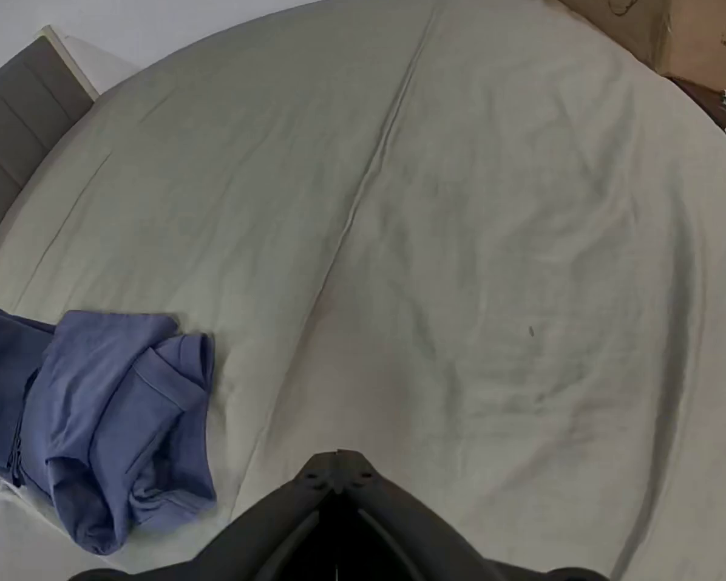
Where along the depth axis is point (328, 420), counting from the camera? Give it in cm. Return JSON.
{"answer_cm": 18.1}
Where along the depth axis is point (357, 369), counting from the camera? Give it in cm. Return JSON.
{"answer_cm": 19.4}
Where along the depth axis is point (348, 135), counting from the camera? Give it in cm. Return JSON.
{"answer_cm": 31.5}
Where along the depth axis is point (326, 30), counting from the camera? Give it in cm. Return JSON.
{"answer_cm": 53.6}
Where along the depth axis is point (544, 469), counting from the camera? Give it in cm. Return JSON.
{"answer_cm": 14.8}
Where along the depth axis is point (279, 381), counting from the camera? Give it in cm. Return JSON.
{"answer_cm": 19.7}
